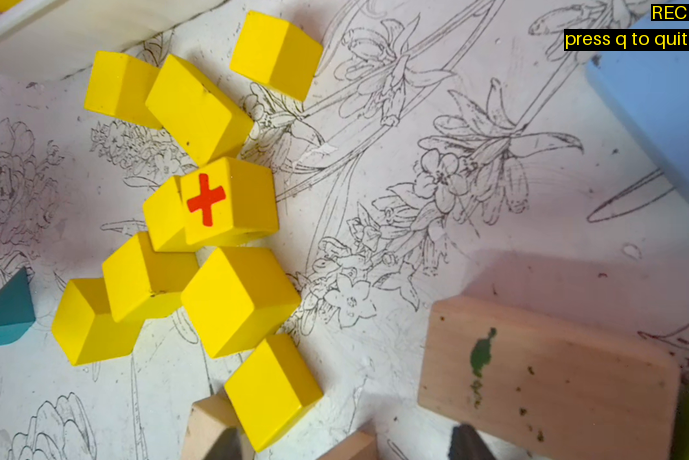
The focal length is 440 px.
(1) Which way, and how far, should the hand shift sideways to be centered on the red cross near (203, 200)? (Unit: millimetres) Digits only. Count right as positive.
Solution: -60
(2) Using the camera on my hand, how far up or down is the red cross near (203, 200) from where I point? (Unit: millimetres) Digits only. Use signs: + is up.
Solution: +7
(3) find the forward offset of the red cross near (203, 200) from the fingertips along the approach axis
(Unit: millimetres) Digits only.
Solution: 101
